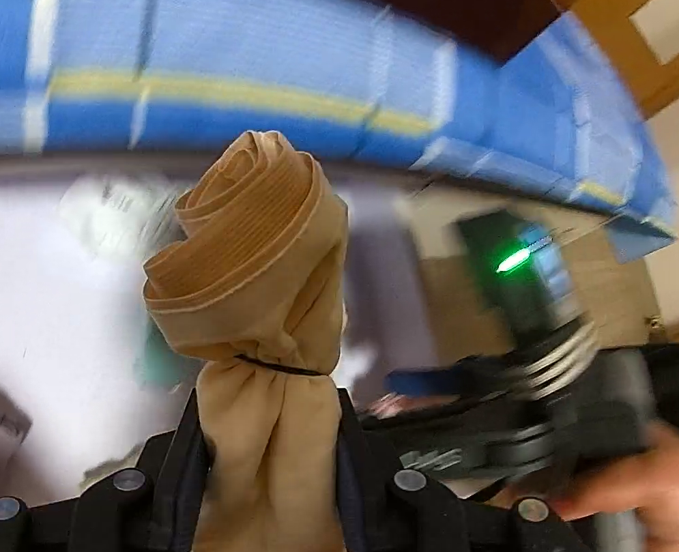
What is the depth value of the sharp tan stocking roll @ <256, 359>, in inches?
3.9 inches.
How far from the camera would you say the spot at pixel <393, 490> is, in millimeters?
74 millimeters.
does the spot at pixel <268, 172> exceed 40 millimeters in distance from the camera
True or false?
True.
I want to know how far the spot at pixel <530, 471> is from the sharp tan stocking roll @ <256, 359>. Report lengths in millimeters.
127 millimeters.
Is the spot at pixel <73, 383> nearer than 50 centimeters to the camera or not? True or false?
True.
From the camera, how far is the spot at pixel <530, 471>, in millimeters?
148 millimeters.
